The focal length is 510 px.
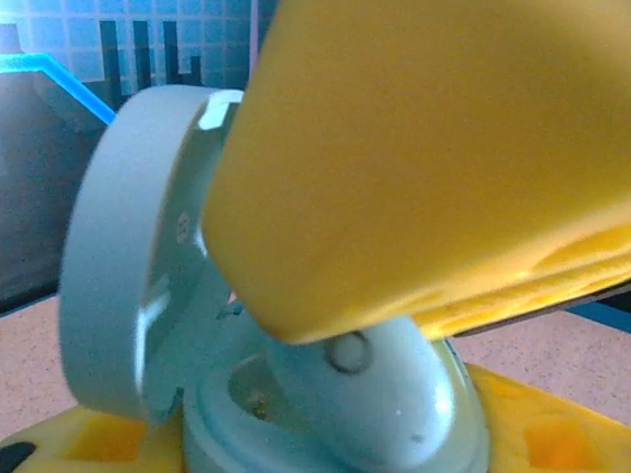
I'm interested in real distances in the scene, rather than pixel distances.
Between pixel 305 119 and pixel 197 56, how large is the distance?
699 mm

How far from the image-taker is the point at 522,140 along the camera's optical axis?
2.8 centimetres

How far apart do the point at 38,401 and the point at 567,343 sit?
20.72 inches

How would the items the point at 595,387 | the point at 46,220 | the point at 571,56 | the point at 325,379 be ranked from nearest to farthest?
the point at 571,56 < the point at 325,379 < the point at 595,387 < the point at 46,220

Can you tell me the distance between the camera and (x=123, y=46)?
0.588 meters

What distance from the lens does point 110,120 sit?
60.6 cm

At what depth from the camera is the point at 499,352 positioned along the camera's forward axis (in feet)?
1.756

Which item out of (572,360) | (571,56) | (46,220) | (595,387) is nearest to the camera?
(571,56)

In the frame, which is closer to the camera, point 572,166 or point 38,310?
point 572,166

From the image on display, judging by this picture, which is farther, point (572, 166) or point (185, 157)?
point (185, 157)

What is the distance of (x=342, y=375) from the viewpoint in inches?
1.87

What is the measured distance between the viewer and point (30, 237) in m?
0.576

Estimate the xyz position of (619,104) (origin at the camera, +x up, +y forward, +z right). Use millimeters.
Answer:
(7, 26, 16)

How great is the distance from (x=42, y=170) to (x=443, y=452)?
0.604 metres

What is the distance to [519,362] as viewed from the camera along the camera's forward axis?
1.709 ft

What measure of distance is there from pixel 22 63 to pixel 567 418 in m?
0.588

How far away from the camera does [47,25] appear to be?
0.516m

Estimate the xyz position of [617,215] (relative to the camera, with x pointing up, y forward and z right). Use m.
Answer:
(0.001, 0.030, 0.018)

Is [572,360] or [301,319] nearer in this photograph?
[301,319]

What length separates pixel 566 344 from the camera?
1.814 feet

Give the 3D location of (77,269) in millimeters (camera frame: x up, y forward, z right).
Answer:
(-3, 46, -21)

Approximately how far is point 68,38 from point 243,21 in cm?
26.1
